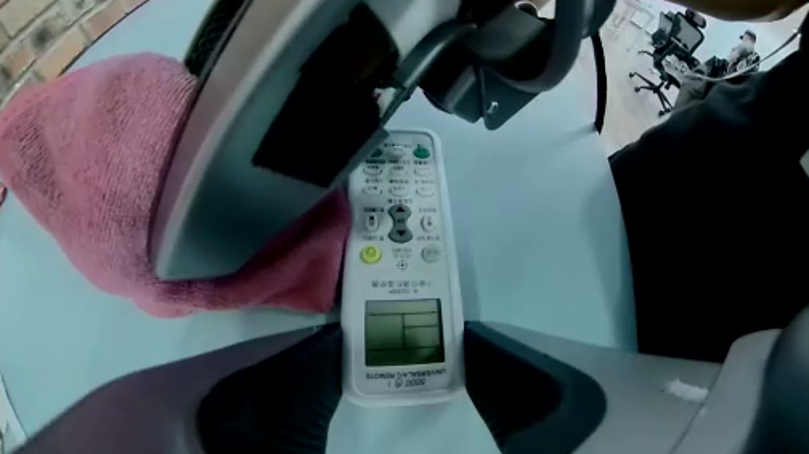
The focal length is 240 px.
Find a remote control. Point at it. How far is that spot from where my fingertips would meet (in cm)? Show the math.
Where the fingertips would meet: pixel (419, 319), depth ≈ 11.0 cm
Remote control: pixel (402, 270), depth ≈ 7.7 cm
Ahead = object depth − fingertip depth = 7.7 − 11.0 = -3.3 cm
Right of the fingertips ≈ -0.8 cm
Down from the fingertips ≈ -3.3 cm
Straight-line distance = √(ahead² + right² + down²) = √((-3.3)² + (-0.8)² + (-3.3)²) = 4.7 cm
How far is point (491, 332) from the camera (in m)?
0.06
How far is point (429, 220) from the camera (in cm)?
8.5
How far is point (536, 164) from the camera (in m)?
0.15
